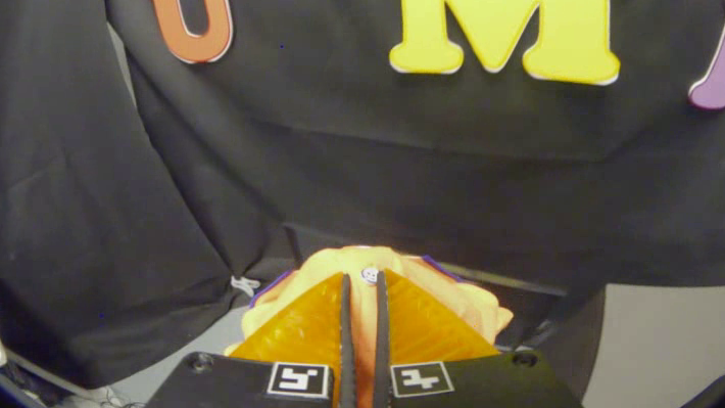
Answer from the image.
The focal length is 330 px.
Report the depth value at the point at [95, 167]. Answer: 734 mm
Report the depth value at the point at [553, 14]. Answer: 318 mm
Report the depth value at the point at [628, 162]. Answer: 464 mm
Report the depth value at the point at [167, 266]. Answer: 1092 mm
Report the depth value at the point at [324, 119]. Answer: 650 mm
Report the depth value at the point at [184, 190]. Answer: 1032 mm
